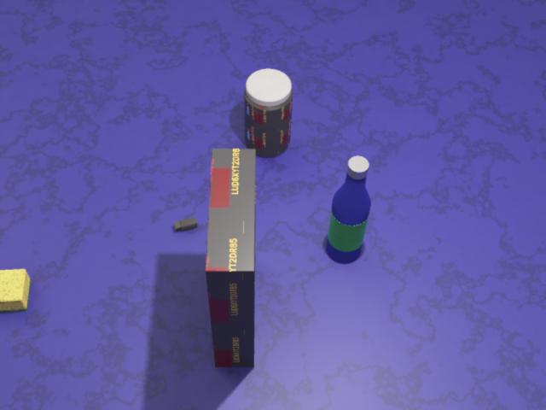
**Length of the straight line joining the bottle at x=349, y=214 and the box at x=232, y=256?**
Straight line: 28 cm.

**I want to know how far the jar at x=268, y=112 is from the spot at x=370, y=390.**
Straight line: 49 cm.

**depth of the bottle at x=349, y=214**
Depth: 116 cm.

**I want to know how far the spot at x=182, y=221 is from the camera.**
Approximately 130 cm.

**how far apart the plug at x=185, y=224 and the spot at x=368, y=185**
Somewhere around 34 cm.

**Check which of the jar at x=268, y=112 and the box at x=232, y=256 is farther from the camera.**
the jar

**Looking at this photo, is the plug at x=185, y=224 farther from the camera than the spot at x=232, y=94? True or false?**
False

